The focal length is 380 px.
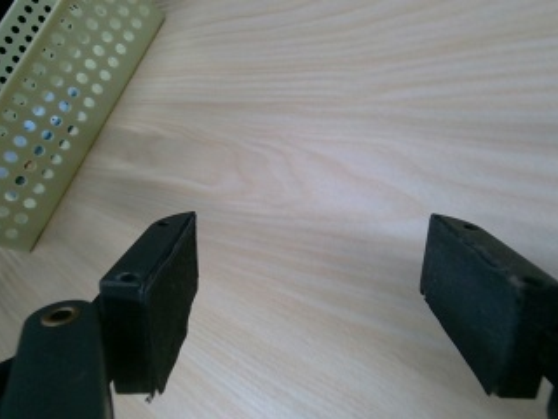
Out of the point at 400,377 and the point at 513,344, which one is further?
the point at 400,377

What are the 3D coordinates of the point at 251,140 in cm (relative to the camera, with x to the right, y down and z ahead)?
(-1.6, -4.1, 22.7)

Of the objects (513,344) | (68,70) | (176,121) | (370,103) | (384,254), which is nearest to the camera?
(513,344)

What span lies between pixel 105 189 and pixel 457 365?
28.1cm

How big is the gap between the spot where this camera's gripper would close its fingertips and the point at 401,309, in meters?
0.06

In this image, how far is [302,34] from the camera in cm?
24.0

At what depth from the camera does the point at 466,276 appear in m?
0.07

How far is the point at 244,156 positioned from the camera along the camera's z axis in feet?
0.74

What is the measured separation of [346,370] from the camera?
0.473ft

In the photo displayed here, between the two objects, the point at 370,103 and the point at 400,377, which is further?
the point at 370,103

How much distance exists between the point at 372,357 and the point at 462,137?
0.09 m

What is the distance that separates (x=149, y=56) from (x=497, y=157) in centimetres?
33.0

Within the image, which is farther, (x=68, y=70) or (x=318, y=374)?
(x=68, y=70)

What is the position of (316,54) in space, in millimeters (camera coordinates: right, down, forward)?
(22, -91, 224)

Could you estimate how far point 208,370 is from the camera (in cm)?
18.0

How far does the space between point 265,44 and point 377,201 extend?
0.15 metres

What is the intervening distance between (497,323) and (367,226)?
0.10m

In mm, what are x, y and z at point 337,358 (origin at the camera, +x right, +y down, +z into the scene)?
(23, 58, 148)

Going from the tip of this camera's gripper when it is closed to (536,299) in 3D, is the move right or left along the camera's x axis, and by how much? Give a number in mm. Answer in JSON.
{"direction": "right", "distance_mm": 33}

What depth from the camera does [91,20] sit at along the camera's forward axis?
33.1cm

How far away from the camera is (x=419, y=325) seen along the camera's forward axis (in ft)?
0.45

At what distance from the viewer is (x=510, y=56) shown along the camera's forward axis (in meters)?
0.15

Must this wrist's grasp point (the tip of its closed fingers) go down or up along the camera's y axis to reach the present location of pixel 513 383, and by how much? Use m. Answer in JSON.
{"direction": "down", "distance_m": 0.021}

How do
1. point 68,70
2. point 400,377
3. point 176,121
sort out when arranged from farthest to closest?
point 68,70, point 176,121, point 400,377

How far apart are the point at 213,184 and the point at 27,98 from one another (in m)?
0.20

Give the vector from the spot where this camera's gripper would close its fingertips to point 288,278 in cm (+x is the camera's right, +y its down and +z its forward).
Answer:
(-0.3, 2.3, 6.2)

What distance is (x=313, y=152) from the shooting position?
0.643 feet
